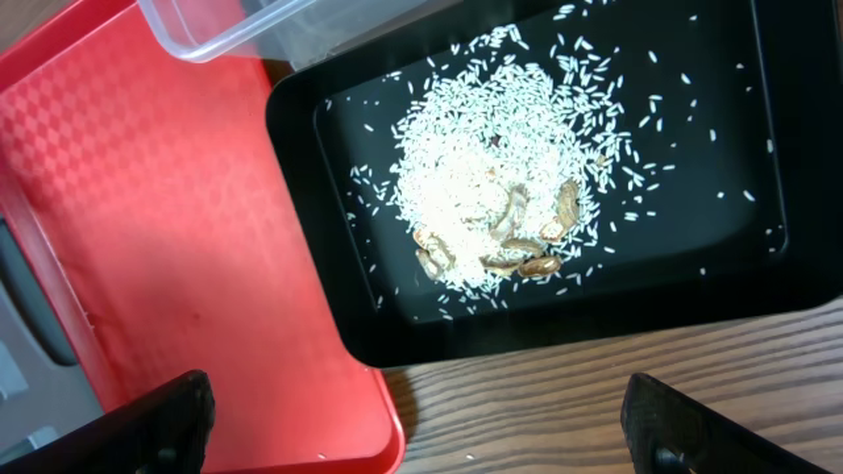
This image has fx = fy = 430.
The black tray at 648,294 right of the gripper? Return a boolean.
=> true
how far is the black tray at 648,294 in front of gripper along the direction its pointing
=> 143 mm
